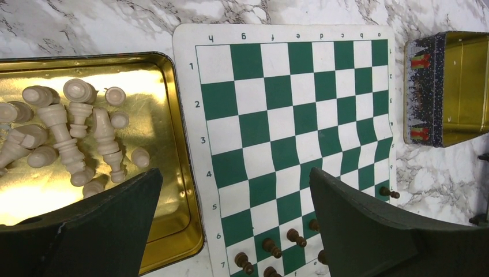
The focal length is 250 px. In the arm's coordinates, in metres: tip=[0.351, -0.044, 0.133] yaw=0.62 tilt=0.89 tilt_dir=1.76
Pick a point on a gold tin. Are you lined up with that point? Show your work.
Gold tin: at (38, 191)
Spot straight below the gripper: (184, 151)
Gap right in the image ≈ -0.119 m
Gap up in the image ≈ -0.026 m
Image right, in the arm's axes = (cos(yaw), sin(yaw)) = (cos(0.62), sin(0.62)) = (0.814, 0.581)
Image up, in the arm's axes = (-sin(yaw), cos(yaw)) = (-0.581, 0.814)
Move = gap right × image right + gap up × image up = -0.119 × (0.814, 0.581) + (-0.026) × (-0.581, 0.814) = (-0.082, -0.090) m
Goal = tip + move = (0.351, -0.044) + (-0.082, -0.090) = (0.269, -0.134) m
Distance to move = √((-0.082)² + (-0.090)²) = 0.122 m
Lined up (within 0.02 m)? 0.122 ≥ 0.02, so no
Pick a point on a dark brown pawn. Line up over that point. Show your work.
Dark brown pawn: at (294, 238)
Spot straight below the gripper: (184, 151)
Gap right in the image ≈ 0.135 m
Gap up in the image ≈ -0.117 m
Image right, in the arm's axes = (cos(yaw), sin(yaw)) = (cos(0.62), sin(0.62)) = (0.814, 0.581)
Image up, in the arm's axes = (-sin(yaw), cos(yaw)) = (-0.581, 0.814)
Move = gap right × image right + gap up × image up = 0.135 × (0.814, 0.581) + (-0.117) × (-0.581, 0.814) = (0.178, -0.017) m
Goal = tip + move = (0.351, -0.044) + (0.178, -0.017) = (0.529, -0.061) m
Distance to move = √(0.178² + (-0.017)²) = 0.179 m
Lined up already (within 0.02 m)? 0.179 ≥ 0.02, so no
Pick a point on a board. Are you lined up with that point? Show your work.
Board: at (286, 86)
Spot straight below the gripper: (184, 151)
Gap right in the image ≈ 0.122 m
Gap up in the image ≈ 0.073 m
Image right, in the arm's axes = (cos(yaw), sin(yaw)) = (cos(0.62), sin(0.62)) = (0.814, 0.581)
Image up, in the arm's axes = (-sin(yaw), cos(yaw)) = (-0.581, 0.814)
Move = gap right × image right + gap up × image up = 0.122 × (0.814, 0.581) + 0.073 × (-0.581, 0.814) = (0.057, 0.130) m
Goal = tip + move = (0.351, -0.044) + (0.057, 0.130) = (0.408, 0.086) m
Distance to move = √(0.057² + 0.130²) = 0.142 m
Lined up (within 0.02 m)? 0.142 ≥ 0.02, so no
